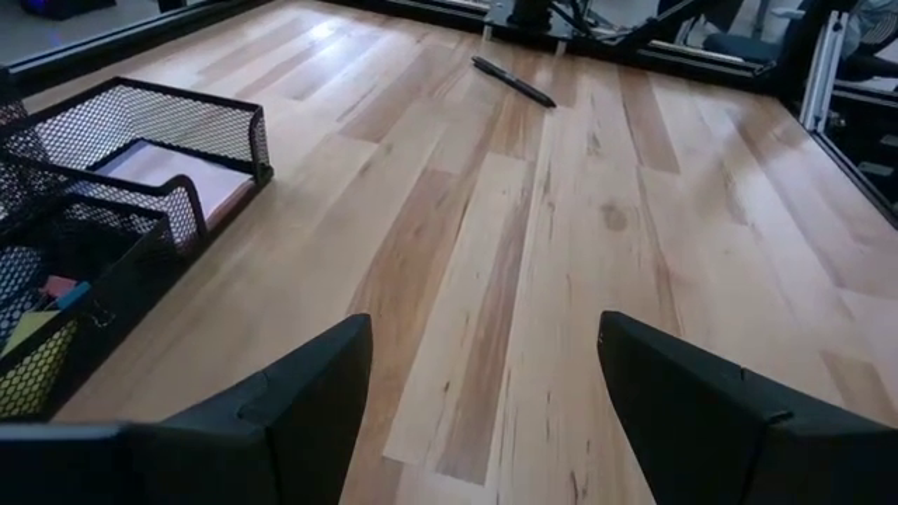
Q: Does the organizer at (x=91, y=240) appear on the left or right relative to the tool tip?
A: It's left for the organizer at (x=91, y=240).
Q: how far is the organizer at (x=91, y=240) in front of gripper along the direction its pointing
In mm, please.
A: That'd be 131 mm.
